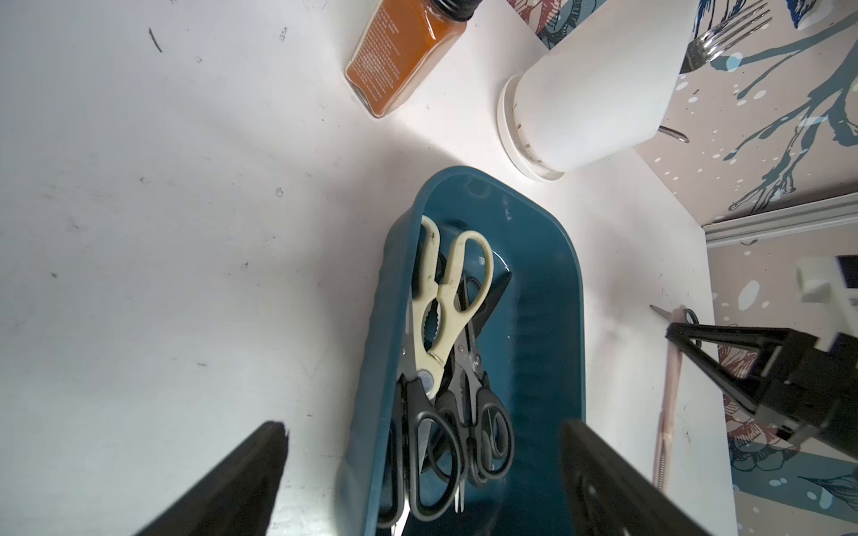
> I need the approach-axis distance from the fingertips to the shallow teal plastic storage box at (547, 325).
The shallow teal plastic storage box at (547, 325) is 143 millimetres ahead.
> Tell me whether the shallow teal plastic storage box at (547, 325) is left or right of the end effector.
Right, judging by the image.
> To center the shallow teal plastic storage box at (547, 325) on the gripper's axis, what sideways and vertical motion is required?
The in-plane displacement from the gripper axis to the shallow teal plastic storage box at (547, 325) amounts to 105 millimetres to the right and 72 millimetres down.
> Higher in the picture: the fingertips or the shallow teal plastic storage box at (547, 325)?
The shallow teal plastic storage box at (547, 325) is higher in the picture.
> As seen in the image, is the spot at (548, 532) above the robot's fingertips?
No.
